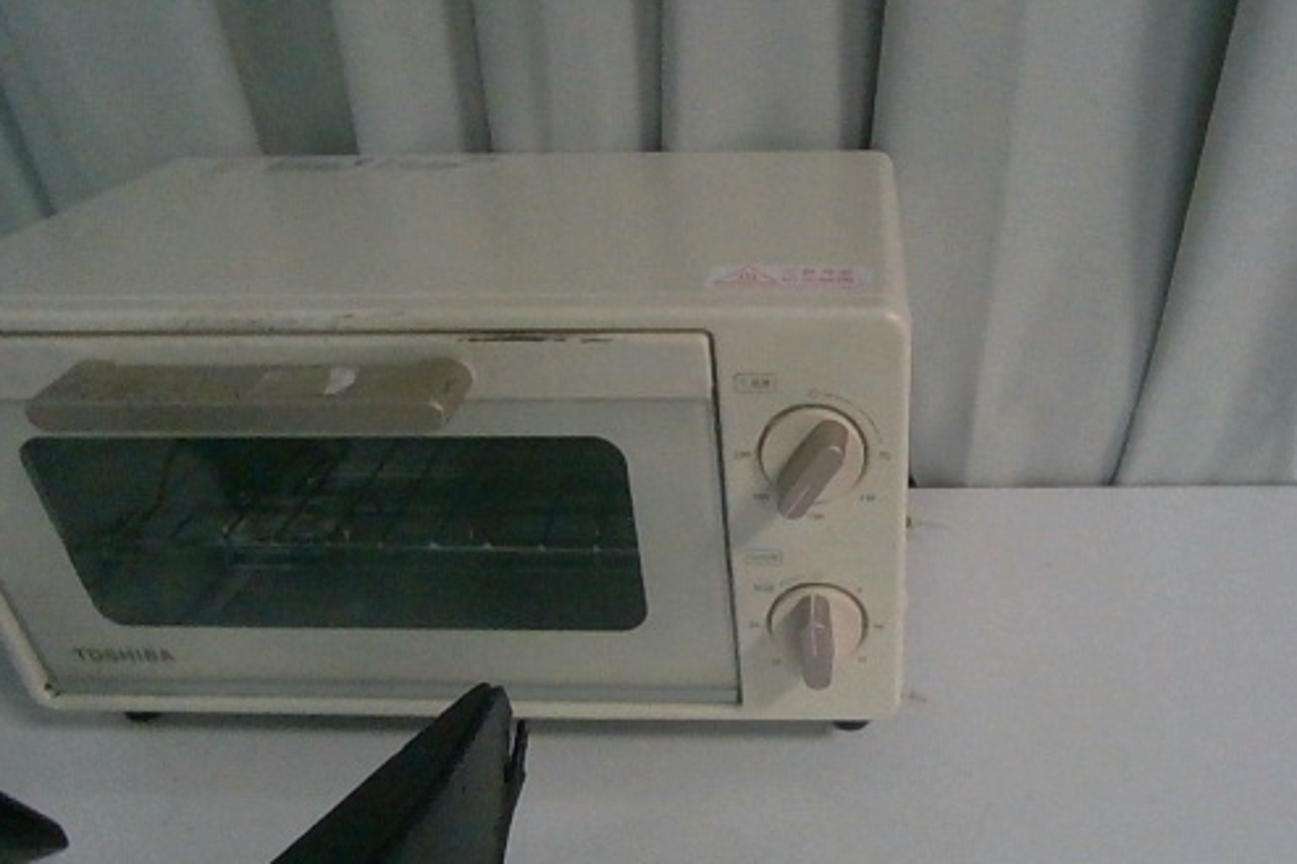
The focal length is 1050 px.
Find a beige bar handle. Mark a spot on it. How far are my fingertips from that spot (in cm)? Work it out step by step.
Where the fingertips would meet: at (889, 694), depth: about 10.0 cm
Beige bar handle: at (371, 400), depth: about 31.9 cm
Ahead = object depth - fingertip depth = 31.9 - 10.0 = 21.9 cm
Right of the fingertips: about -14.1 cm
Down from the fingertips: about -4.0 cm
Straight-line distance = sqrt(ahead^2 + right^2 + down^2) = sqrt(21.9^2 + (-14.1)^2 + (-4.0)^2) = 26.4 cm
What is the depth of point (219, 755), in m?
0.447
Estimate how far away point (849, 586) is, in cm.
38.6
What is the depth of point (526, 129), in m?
0.497
